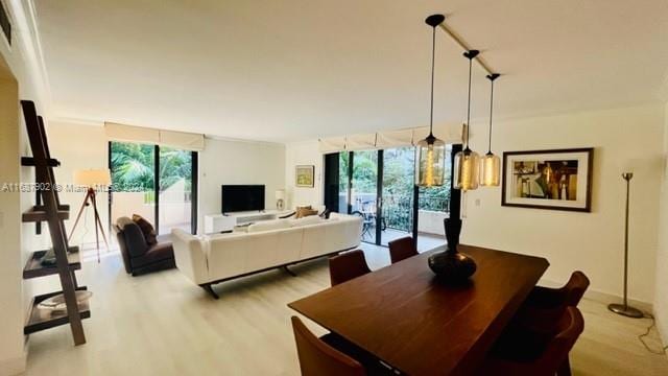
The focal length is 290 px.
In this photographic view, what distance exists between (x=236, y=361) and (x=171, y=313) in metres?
1.20

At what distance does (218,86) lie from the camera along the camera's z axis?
10.1 feet

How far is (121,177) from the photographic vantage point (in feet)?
18.6

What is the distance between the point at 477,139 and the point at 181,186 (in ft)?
19.8

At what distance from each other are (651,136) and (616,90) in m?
0.96

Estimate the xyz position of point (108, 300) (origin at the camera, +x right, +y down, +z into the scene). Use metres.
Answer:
(-2.57, 1.28, 3.30)

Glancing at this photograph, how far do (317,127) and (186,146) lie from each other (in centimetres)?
295

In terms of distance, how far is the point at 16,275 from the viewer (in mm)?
2090

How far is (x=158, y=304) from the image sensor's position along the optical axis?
128 inches

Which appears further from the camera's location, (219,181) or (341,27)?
(219,181)

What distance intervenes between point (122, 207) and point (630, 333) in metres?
7.62

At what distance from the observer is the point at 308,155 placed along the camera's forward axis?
7.44 meters

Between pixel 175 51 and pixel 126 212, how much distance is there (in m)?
4.68

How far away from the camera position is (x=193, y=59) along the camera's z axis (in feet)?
7.79

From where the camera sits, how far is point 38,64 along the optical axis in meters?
2.57

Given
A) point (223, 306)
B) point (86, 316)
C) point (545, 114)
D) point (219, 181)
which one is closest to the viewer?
point (86, 316)

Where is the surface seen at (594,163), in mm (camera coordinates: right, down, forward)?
(3258, -307, 3629)

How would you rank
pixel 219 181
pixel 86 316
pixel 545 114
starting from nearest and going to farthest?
pixel 86 316 → pixel 545 114 → pixel 219 181

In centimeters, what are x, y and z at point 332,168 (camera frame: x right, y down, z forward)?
(-4, -47, 704)

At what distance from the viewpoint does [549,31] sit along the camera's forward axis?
1.83 meters

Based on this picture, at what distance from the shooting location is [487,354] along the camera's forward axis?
1.61 metres

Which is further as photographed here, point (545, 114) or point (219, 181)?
point (219, 181)

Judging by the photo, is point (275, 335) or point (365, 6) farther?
point (275, 335)
